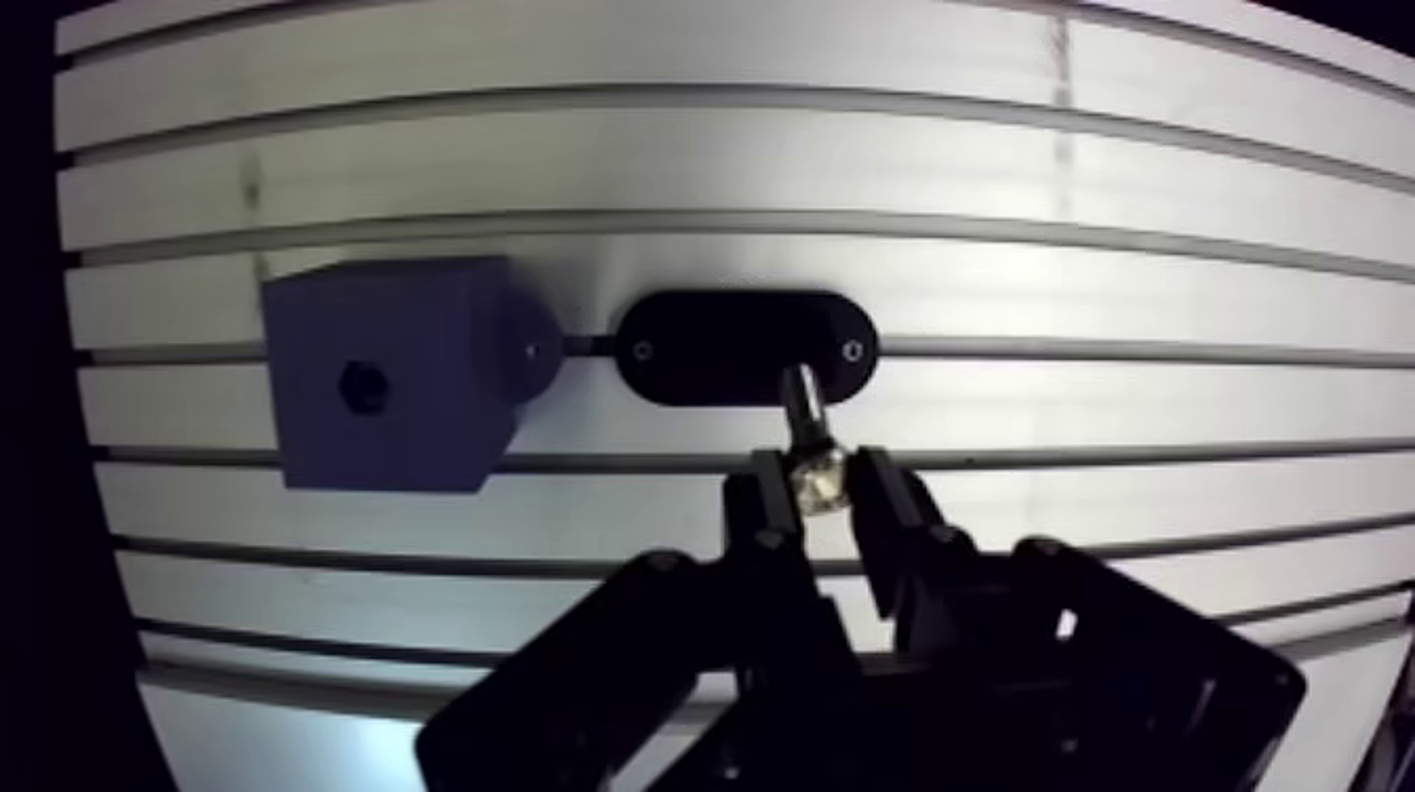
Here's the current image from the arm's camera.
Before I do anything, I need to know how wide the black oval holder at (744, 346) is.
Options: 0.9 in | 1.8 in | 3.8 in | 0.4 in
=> 1.8 in
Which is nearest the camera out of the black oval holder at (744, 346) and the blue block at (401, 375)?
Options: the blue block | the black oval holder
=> the blue block
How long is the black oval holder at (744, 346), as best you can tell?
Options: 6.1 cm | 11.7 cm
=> 11.7 cm
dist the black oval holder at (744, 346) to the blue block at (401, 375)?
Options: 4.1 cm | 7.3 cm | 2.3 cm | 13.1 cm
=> 13.1 cm
